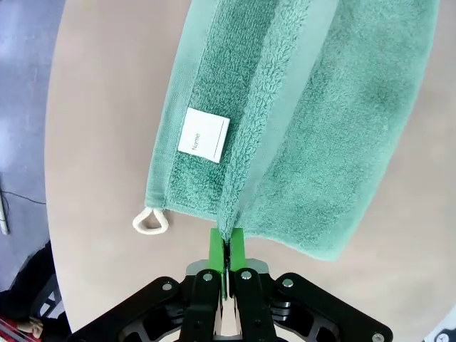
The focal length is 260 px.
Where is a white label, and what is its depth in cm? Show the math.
Position in the image: (203, 136)
Edge pixels: (198, 155), (209, 113)
Size in the image = sqrt((209 - 198)^2 + (155 - 113)^2) = 43 px
Actual size: about 3.1 cm
Distance = focal length * actual size / size in the image = 260 * 3.1 / 43 = 18.7 cm
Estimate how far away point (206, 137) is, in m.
0.178
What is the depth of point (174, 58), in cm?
16.0
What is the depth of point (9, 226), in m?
1.387
